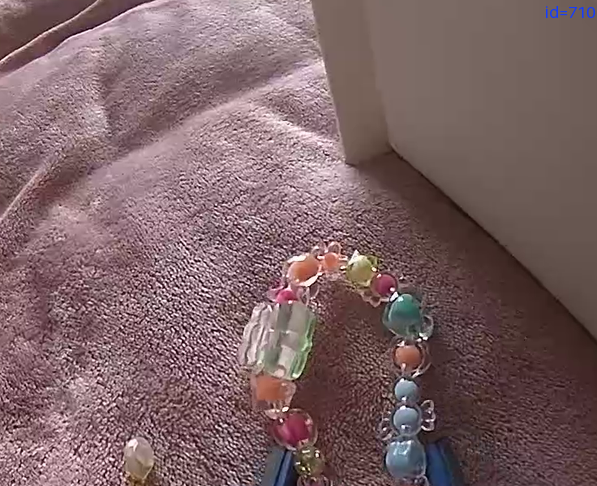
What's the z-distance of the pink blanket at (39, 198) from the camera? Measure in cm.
Estimated at 20.7 centimetres.

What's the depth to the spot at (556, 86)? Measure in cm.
Estimated at 8.6 centimetres.

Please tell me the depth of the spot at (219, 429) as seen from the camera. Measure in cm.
Its depth is about 12.4 centimetres.

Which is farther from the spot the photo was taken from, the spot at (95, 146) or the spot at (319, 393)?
The spot at (95, 146) is farther.

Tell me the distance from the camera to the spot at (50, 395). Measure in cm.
I'd estimate 14.0 centimetres.

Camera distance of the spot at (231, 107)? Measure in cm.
The depth is 22.6 centimetres.

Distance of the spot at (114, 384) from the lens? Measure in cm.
Somewhere near 13.8 centimetres.

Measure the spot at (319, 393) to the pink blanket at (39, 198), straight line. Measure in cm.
They're about 16.2 centimetres apart.

